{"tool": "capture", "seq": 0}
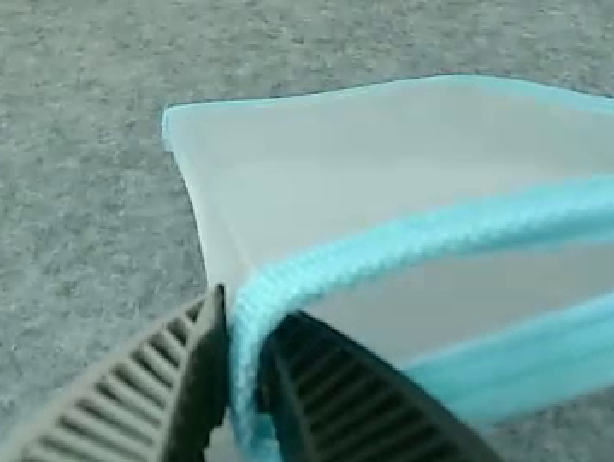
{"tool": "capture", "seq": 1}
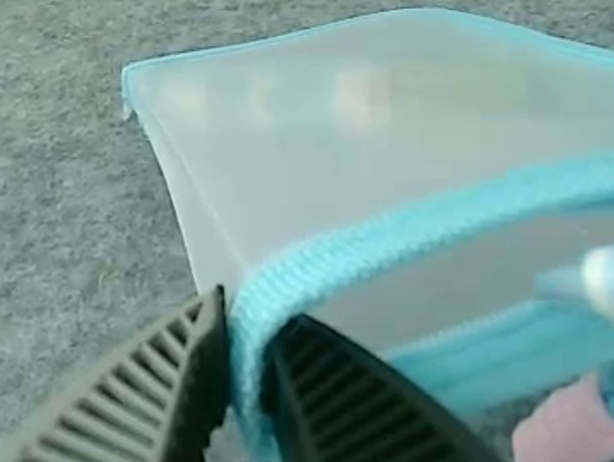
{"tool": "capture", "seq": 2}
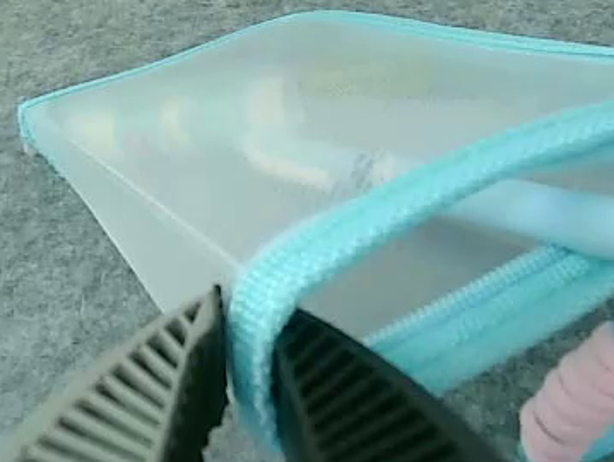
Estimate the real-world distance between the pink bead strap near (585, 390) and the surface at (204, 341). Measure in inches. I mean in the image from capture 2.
Around 3 inches.
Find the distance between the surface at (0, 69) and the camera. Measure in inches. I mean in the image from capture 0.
Roughly 14 inches.
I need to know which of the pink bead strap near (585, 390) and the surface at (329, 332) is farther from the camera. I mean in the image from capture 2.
Farther: the pink bead strap near (585, 390)
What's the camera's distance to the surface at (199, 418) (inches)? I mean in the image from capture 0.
Looks like 4 inches.
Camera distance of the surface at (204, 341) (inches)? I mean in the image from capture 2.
About 4 inches from the camera.
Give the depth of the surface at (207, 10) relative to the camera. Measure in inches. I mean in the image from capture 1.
The depth is 14 inches.
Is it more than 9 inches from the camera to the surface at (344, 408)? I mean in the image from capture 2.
Nope.
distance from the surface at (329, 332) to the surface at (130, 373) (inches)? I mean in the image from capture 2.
Best guess: 1 inch.
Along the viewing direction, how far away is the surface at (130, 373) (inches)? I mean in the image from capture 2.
Around 4 inches.
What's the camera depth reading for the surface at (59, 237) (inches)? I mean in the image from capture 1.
Estimated at 11 inches.
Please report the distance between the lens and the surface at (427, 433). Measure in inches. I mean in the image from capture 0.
I'd say 4 inches.
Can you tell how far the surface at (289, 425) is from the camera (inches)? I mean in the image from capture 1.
Its depth is about 4 inches.
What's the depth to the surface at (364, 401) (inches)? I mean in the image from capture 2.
4 inches or so.
